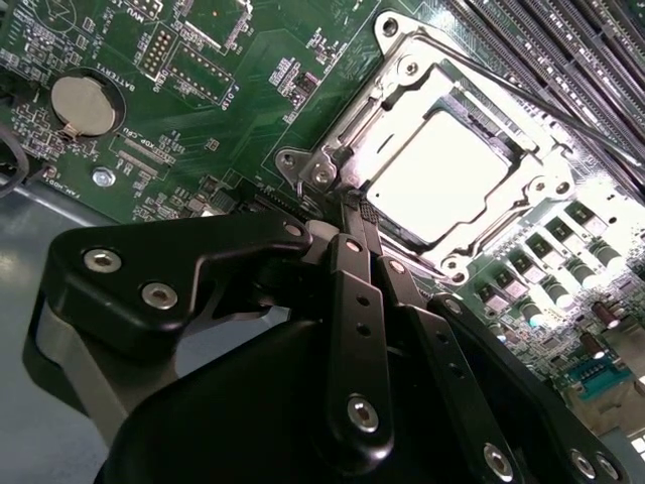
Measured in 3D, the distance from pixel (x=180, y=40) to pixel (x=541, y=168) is 13 centimeters.
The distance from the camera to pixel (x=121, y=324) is 7 centimeters.
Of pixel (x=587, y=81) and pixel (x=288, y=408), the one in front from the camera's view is pixel (x=288, y=408).
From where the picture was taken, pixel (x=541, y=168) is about 15 centimeters away.
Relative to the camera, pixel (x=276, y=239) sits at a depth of 11 centimeters.
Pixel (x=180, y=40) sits 13 centimeters from the camera.
